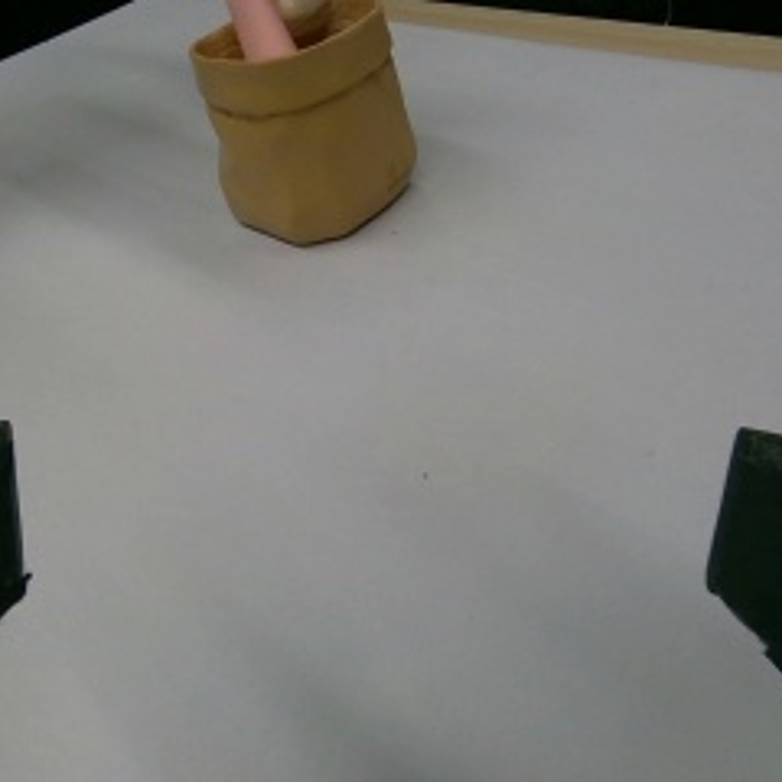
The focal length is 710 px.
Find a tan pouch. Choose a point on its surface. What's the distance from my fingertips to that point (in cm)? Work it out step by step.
Where the fingertips would meet: at (348, 432), depth ≈ 11.2 cm
Tan pouch: at (304, 109), depth ≈ 25.4 cm
Ahead = object depth - fingertip depth = 25.4 - 11.2 = 14.2 cm
Right of the fingertips ≈ -0.4 cm
Down from the fingertips ≈ -10.8 cm
Total distance = √(ahead² + right² + down²) = √(14.2² + (-0.4)² + (-10.8)²) = 17.8 cm
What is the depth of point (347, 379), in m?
0.235
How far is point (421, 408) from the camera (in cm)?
22.0
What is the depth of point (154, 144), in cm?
39.9
